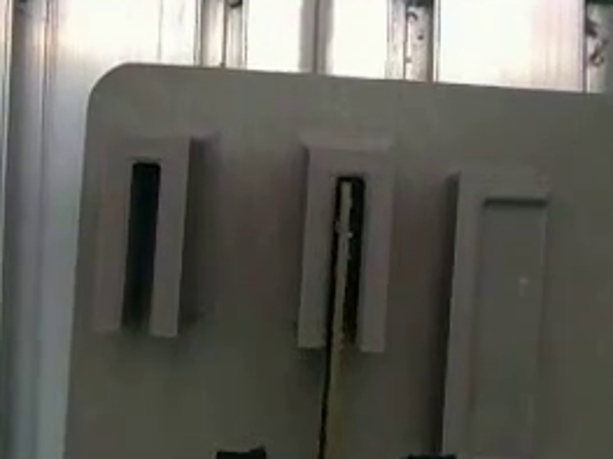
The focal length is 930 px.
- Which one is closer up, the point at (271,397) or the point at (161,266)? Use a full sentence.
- The point at (271,397) and the point at (161,266) differ in depth, and the closer of them is the point at (161,266).
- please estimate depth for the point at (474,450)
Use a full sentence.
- The estimated depth of the point at (474,450) from the camera is 180mm.
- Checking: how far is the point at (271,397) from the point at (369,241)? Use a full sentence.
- distance from the point at (271,397) to the point at (369,241) is roughly 42mm
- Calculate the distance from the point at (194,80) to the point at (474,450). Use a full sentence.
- distance from the point at (194,80) to the point at (474,450) is roughly 89mm
